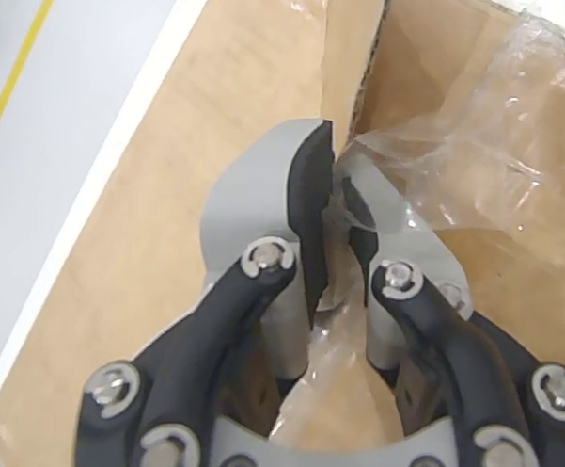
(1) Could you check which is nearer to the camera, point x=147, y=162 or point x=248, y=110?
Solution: point x=248, y=110
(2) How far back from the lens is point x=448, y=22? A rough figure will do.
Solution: 123 mm
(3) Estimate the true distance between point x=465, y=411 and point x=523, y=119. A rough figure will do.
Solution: 74 mm
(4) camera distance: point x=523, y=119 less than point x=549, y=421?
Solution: no
